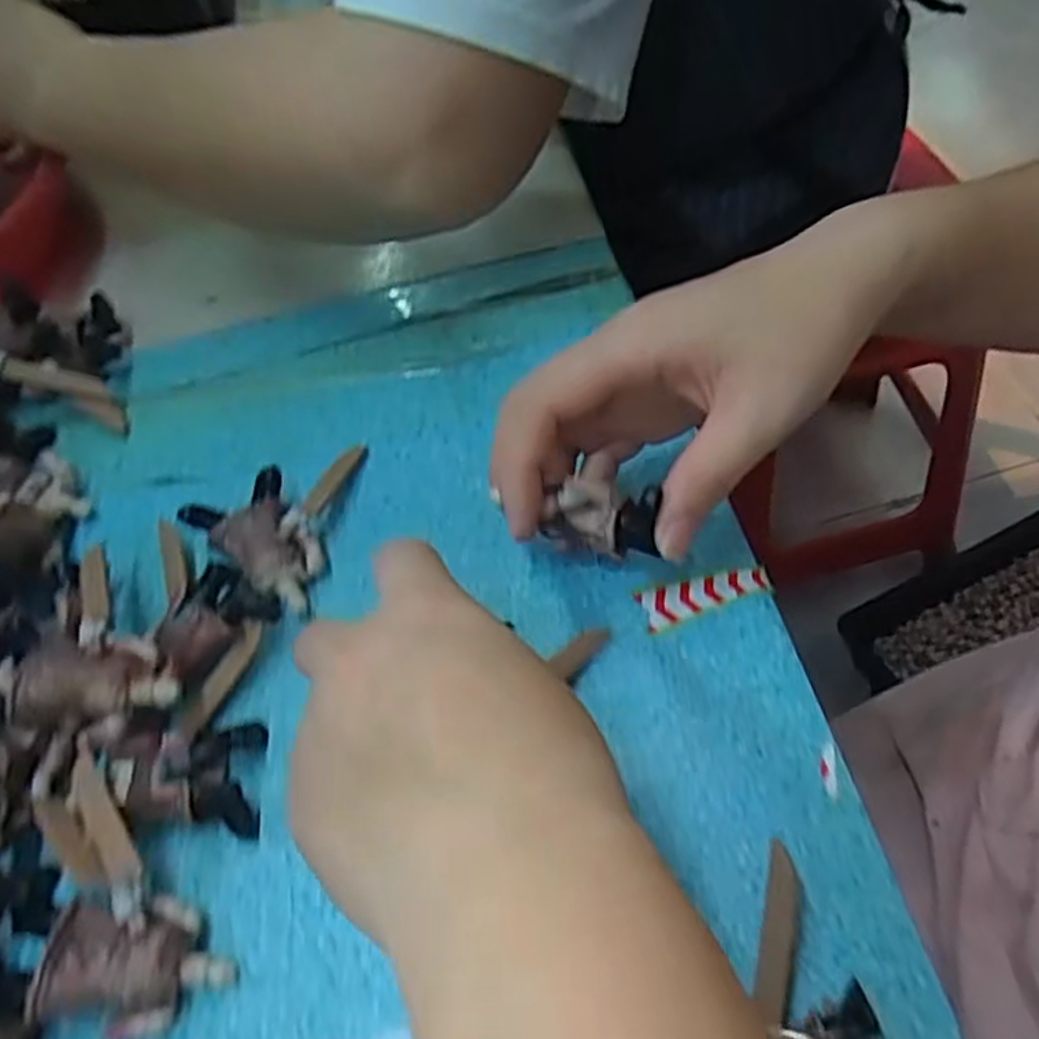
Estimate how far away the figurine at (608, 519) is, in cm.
27.3
